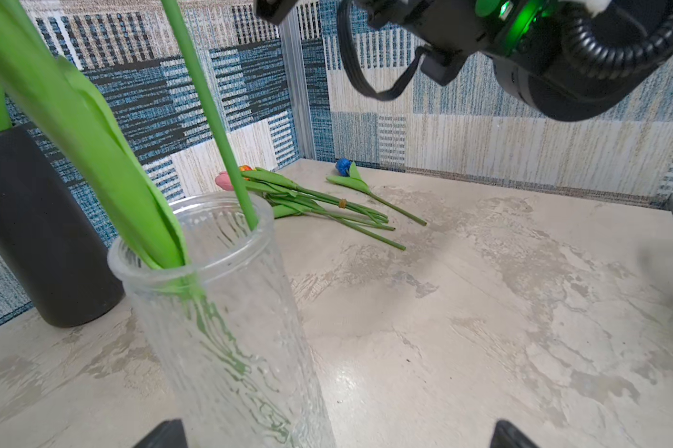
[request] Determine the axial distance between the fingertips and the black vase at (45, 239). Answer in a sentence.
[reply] In the pointing direction, the distance still to close between the jaws and the black vase at (45, 239) is 264 mm.
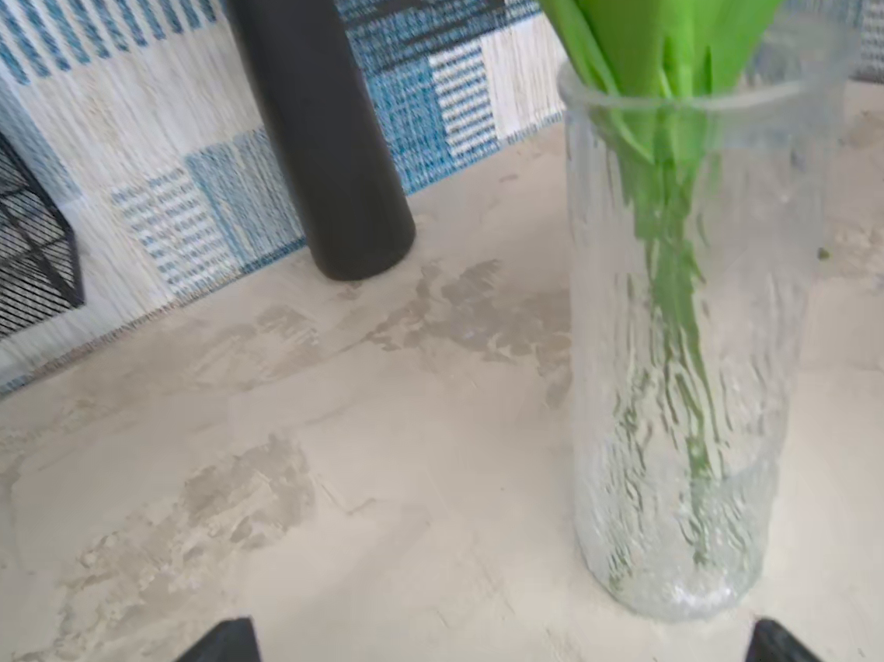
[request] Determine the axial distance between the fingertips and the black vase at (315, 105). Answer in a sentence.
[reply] In the pointing direction, the distance still to close between the jaws and the black vase at (315, 105) is 356 mm.
